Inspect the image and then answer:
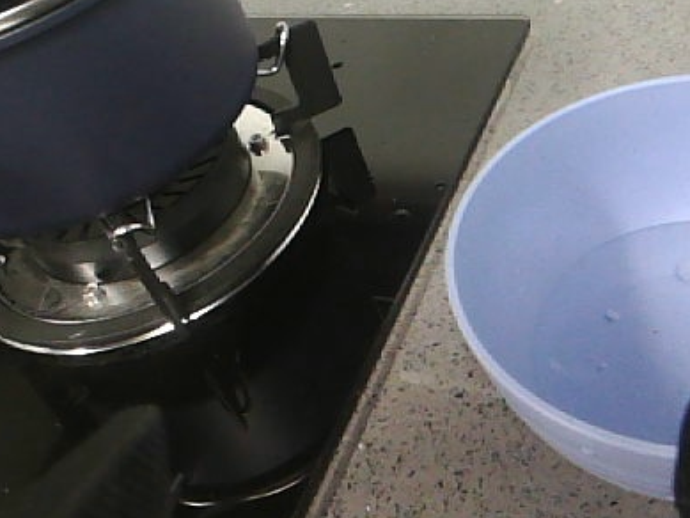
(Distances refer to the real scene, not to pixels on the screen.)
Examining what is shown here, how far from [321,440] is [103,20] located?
162mm

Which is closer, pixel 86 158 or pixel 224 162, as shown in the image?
pixel 86 158

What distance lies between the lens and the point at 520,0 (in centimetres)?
48.7

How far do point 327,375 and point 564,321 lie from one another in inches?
3.66

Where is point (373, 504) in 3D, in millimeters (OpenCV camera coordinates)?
(10, 83, 297)

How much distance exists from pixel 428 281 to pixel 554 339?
7.2 cm

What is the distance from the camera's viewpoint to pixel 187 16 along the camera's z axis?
0.320 m

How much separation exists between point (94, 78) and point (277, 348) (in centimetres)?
12.4

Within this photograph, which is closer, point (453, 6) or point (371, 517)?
point (371, 517)

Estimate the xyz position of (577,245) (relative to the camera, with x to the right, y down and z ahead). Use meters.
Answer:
(0.087, -0.005, 0.318)

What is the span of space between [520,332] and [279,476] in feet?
0.323

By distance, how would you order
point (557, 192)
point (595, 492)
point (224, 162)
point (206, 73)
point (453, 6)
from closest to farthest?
point (595, 492) < point (557, 192) < point (206, 73) < point (224, 162) < point (453, 6)

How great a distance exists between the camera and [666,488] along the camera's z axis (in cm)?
21.8

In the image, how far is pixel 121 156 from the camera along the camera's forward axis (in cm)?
32.1

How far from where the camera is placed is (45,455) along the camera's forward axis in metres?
0.349

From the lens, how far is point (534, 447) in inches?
11.53

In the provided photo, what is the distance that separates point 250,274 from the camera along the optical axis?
14.80 inches

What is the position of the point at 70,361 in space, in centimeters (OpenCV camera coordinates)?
(-11.3, 4.2, 37.5)

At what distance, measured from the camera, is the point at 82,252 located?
38.1cm

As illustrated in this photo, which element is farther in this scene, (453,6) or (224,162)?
(453,6)

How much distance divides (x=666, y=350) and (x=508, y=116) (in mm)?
166

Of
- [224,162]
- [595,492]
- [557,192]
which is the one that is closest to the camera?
[595,492]

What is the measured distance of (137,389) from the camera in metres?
0.360
